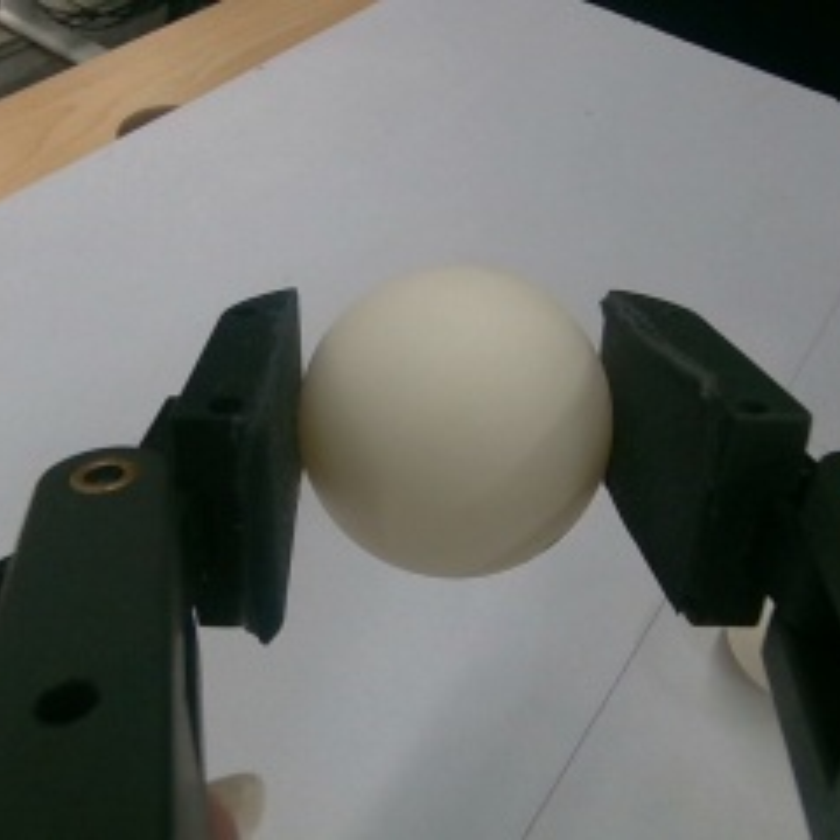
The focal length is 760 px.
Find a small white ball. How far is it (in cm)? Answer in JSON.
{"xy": [456, 411], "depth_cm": 9.7}
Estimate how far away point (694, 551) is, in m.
0.09
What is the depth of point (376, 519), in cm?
10.1
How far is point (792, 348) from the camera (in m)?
0.30
